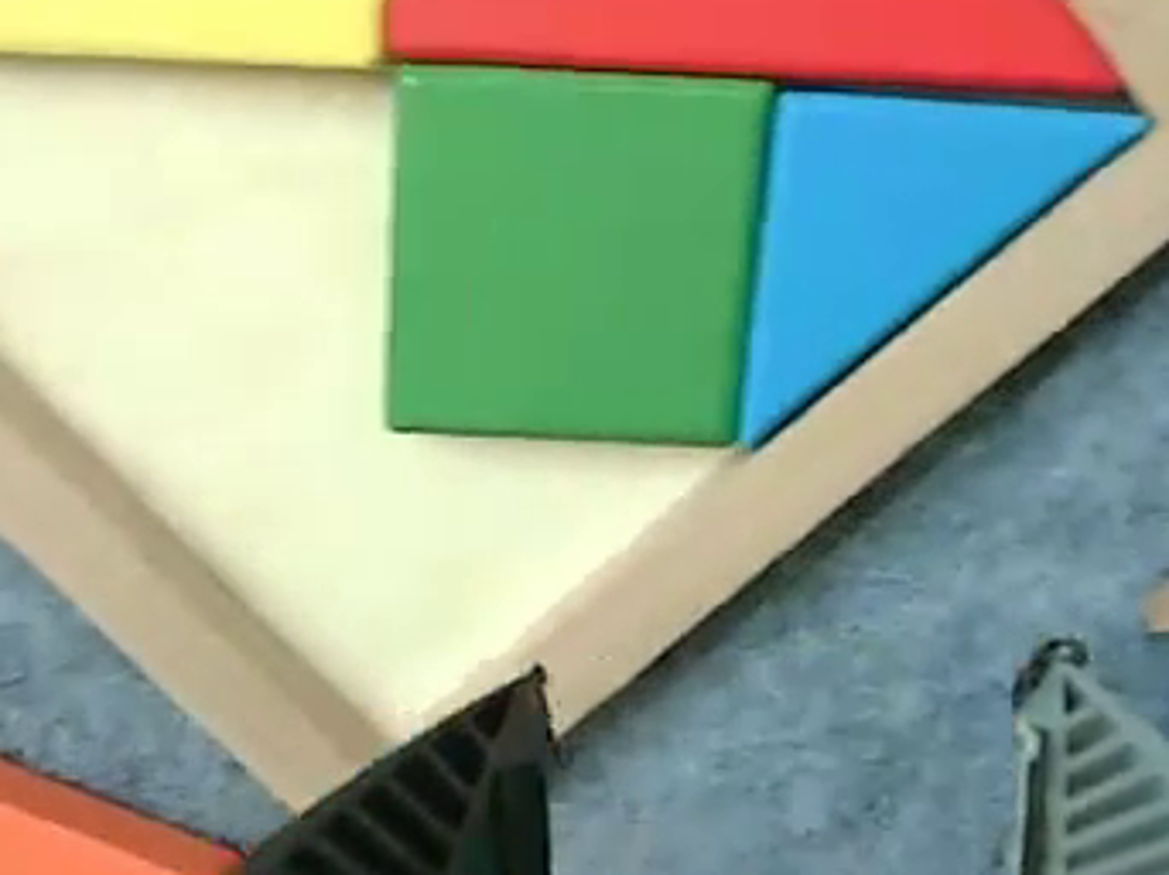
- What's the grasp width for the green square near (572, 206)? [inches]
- Something like 1.3 inches.
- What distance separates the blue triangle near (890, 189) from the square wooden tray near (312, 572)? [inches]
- 2.9 inches
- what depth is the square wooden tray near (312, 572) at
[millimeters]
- 166 millimeters, roughly.
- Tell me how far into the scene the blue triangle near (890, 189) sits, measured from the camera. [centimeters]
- Close to 14.5 centimeters.
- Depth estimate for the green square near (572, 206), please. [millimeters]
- 146 millimeters.
